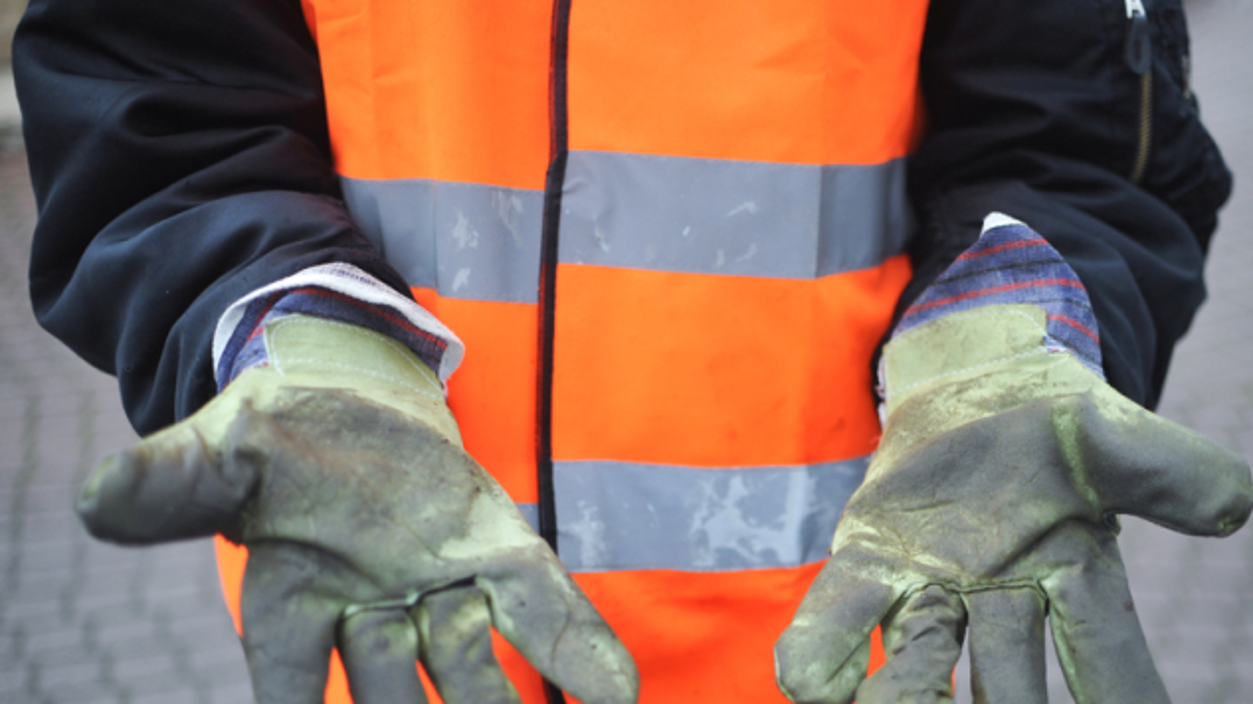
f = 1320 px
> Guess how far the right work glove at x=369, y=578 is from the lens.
496 mm
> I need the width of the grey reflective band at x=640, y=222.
50 mm
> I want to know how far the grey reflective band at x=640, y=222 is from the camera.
585 mm
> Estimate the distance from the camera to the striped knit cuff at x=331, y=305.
542 mm
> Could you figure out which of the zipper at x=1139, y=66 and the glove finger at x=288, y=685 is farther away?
The zipper
